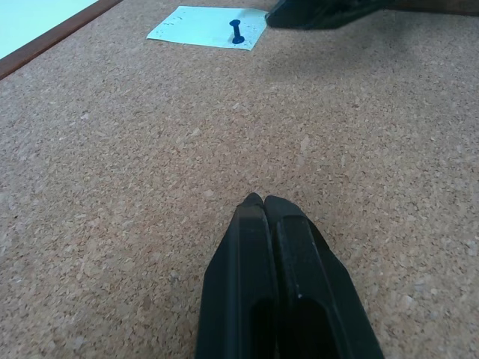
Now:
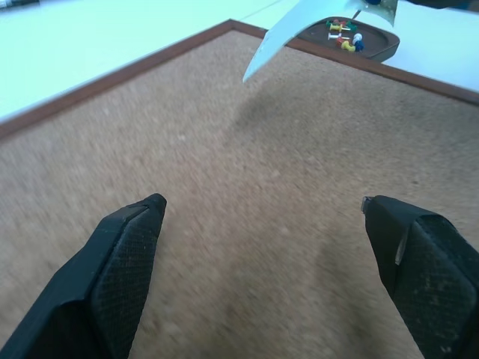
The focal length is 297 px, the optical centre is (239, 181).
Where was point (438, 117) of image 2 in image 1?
[375, 30]
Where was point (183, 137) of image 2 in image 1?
[88, 116]
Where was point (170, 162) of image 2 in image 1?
[73, 148]
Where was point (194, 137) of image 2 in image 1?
[100, 113]
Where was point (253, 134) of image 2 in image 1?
[168, 94]
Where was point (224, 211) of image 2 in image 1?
[138, 188]
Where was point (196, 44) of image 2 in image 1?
[100, 10]
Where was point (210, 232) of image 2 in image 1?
[122, 216]
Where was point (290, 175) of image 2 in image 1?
[212, 130]
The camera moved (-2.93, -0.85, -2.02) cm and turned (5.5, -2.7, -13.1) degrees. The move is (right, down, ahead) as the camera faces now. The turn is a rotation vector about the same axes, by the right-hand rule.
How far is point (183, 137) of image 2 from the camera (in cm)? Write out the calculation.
Same point in image 1: (88, 116)
Lens distortion: small
Without the rotation = (88, 116) rotated by (-5.5, 2.7, 13.1) degrees = (123, 117)
Parallax in x = 123 - 183 = -60 px
Pixels from centre = 123 - 239 = -116 px
Depth = (focal length * move right - pixels from centre * move ahead) / parallax = (297 * (-2.93) - (-116) * (-2.02)) / (-60) = (-870.21 - 234.32) / (-60) = -1104.53 / (-60) = 18.4 cm
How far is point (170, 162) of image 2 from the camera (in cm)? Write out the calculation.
Same point in image 1: (73, 148)
Lens distortion: small
Without the rotation = (73, 148) rotated by (-5.5, 2.7, 13.1) degrees = (101, 143)
Parallax in x = 101 - 170 = -69 px
Pixels from centre = 101 - 239 = -138 px
Depth = (focal length * move right - pixels from centre * move ahead) / parallax = (297 * (-2.93) - (-138) * (-2.02)) / (-69) = (-870.21 - 278.76) / (-69) = -1148.97 / (-69) = 16.7 cm
